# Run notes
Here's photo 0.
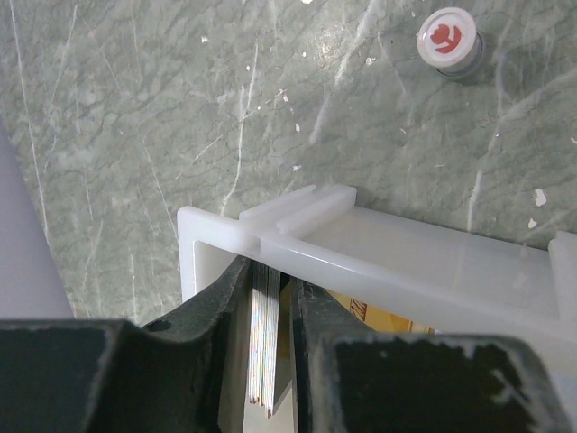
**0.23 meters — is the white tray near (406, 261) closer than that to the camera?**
yes

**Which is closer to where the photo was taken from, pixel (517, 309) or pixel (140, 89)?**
pixel (517, 309)

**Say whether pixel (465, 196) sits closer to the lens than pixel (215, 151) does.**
yes

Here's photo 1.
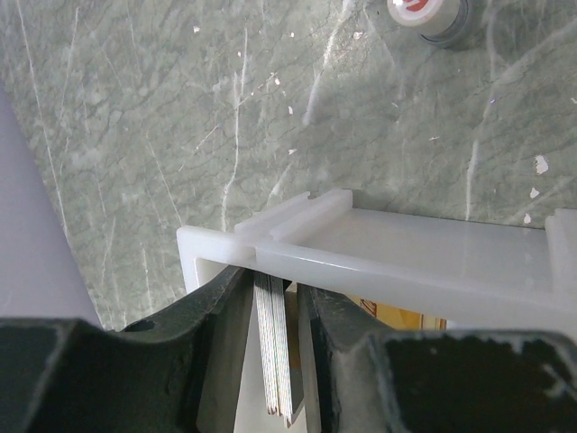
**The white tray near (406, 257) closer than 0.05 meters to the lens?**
no

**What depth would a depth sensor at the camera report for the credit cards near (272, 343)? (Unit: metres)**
0.157 meters

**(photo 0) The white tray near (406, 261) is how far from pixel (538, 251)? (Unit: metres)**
0.064 meters

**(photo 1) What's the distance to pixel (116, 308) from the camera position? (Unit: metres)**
0.355 meters

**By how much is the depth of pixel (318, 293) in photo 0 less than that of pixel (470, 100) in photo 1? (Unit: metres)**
0.033 meters

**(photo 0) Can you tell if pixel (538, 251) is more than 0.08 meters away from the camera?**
yes

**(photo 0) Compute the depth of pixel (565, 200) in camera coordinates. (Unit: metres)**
0.134 meters

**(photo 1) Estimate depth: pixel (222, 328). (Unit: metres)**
0.089 meters

